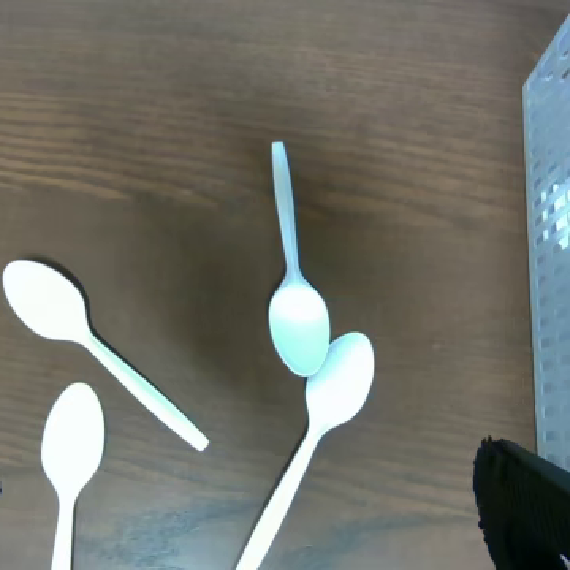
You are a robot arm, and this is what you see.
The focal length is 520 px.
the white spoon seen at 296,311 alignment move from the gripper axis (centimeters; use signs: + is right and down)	4.2, 8.2
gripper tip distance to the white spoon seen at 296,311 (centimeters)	22.9
